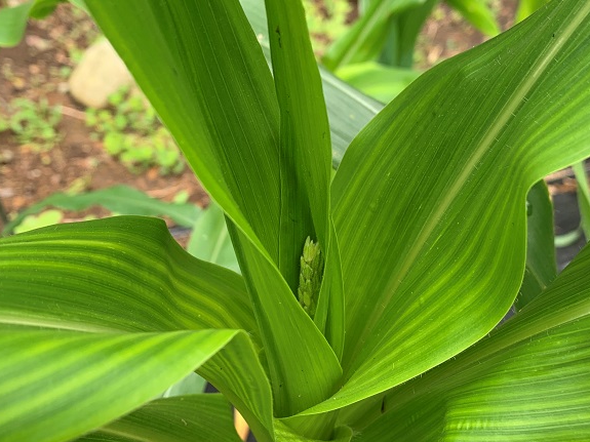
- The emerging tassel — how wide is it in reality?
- 0.014 metres
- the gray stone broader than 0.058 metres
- Yes
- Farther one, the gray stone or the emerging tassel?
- The gray stone
